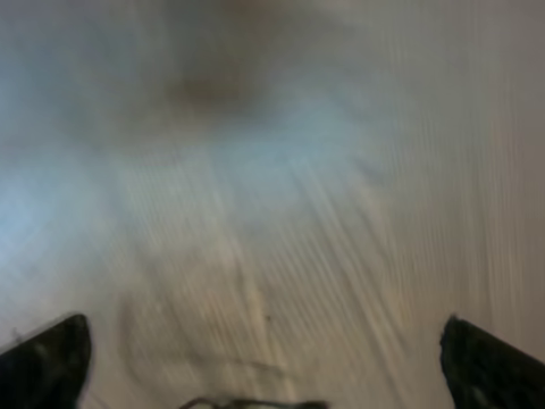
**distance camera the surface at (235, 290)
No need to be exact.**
Somewhere near 0.32 m.

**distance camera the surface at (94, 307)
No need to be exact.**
Somewhere near 0.30 m.

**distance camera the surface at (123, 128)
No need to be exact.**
Somewhere near 0.25 m.

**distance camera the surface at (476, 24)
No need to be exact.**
Somewhere near 0.26 m.

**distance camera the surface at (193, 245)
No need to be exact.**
Somewhere near 0.30 m.

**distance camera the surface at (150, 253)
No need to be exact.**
Somewhere near 0.29 m.

